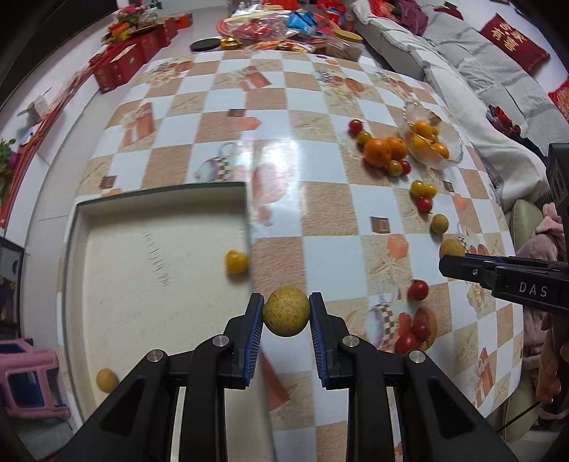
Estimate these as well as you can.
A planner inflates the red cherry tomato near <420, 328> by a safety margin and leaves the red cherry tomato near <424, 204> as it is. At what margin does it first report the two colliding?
About 136 millimetres.
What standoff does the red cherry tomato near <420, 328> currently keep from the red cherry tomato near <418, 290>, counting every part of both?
About 23 millimetres.
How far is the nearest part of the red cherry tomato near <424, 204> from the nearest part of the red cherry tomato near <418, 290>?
About 95 millimetres.
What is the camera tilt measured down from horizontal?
About 67 deg.
